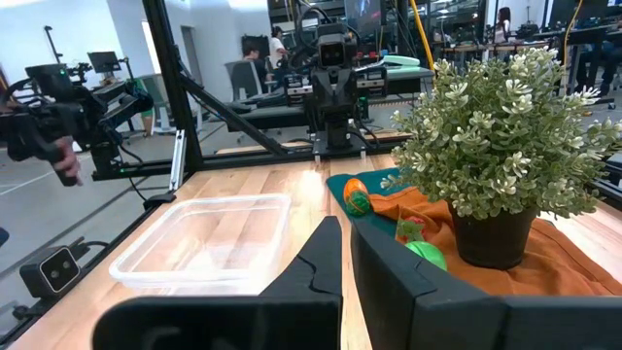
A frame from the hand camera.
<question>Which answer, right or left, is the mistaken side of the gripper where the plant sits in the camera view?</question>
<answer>left</answer>
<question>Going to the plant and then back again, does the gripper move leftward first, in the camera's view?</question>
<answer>no</answer>
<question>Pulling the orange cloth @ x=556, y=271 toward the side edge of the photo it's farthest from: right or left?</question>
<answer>left</answer>
